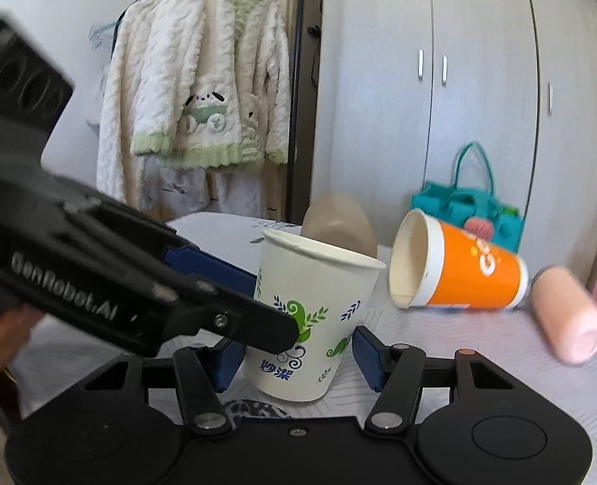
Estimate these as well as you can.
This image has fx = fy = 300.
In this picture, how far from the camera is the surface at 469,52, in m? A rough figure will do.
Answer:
0.66
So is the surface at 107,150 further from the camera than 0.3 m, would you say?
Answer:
Yes
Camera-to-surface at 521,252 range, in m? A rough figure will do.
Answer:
0.78
